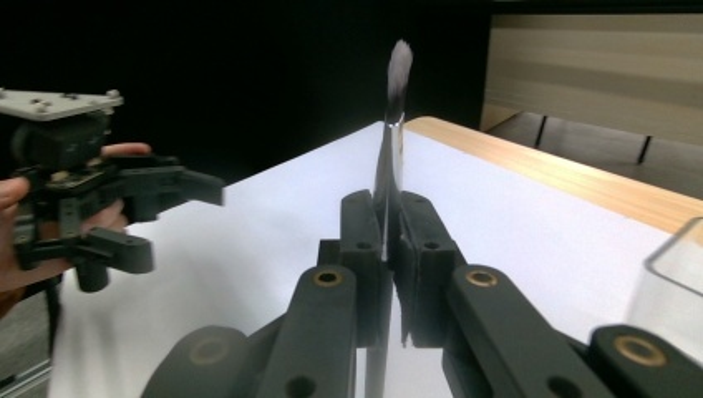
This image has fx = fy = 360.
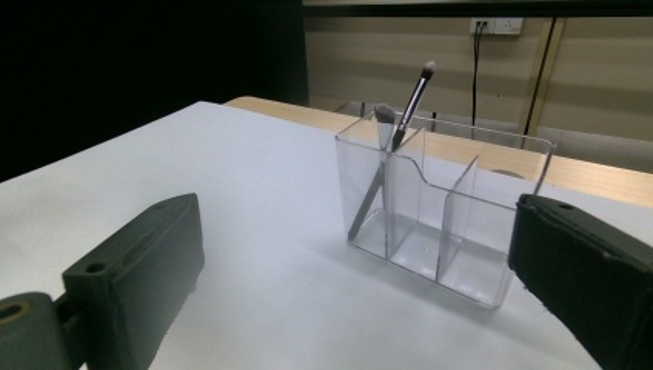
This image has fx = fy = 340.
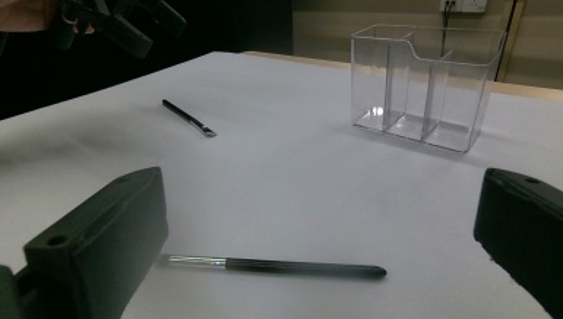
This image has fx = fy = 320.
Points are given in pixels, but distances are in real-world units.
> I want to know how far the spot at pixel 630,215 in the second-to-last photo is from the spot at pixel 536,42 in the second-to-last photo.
around 1155mm
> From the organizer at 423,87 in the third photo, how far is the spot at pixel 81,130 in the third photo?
around 427mm
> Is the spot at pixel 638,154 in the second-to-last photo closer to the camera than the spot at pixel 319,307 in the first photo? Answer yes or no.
no
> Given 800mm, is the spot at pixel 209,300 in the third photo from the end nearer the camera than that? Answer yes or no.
yes
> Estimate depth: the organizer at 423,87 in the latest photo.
around 290mm
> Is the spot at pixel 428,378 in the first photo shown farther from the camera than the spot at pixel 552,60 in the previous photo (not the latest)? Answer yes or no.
no
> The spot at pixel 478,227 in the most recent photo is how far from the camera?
around 90mm
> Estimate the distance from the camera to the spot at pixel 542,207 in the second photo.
around 82mm
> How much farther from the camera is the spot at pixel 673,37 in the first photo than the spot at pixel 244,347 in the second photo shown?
865mm
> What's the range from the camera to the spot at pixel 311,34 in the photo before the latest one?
around 1716mm
